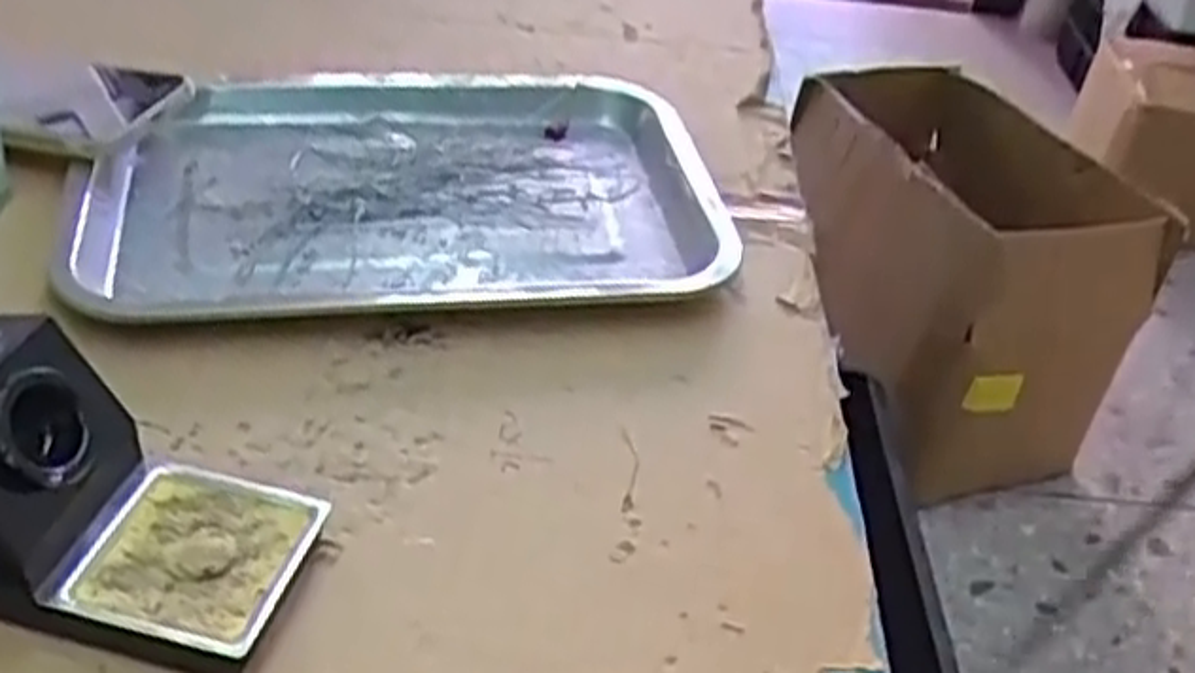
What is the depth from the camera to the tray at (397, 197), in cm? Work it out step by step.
Opposite edges: (59, 223), (718, 193)
Real size parallel to the image plane ≈ 33.2 cm
Apparent size = √((718 - 59)² + (223 - 193)²) = 660 px
Focal length ≈ 1230 px
Depth = focal length · real size / apparent size = 1230 · 33.2 / 660 = 61.9 cm
